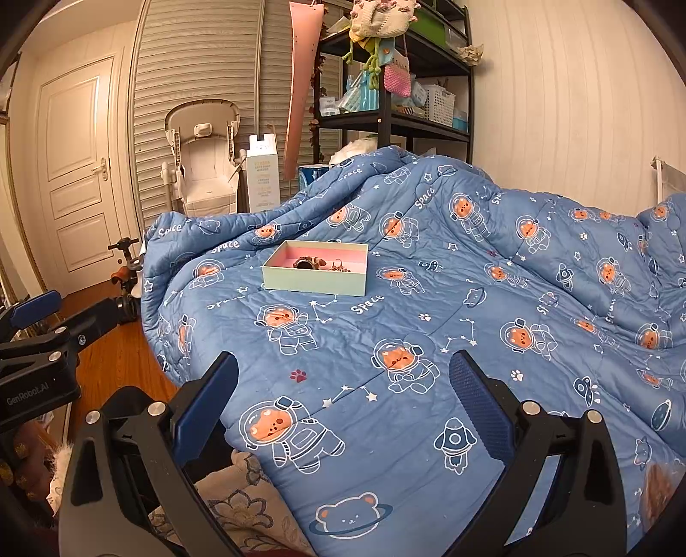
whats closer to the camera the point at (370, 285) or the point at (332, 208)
point at (370, 285)
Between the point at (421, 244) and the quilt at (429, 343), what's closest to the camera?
quilt at (429, 343)
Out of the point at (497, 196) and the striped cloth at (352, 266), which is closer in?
Not in frame
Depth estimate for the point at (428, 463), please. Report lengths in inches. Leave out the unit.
8.0
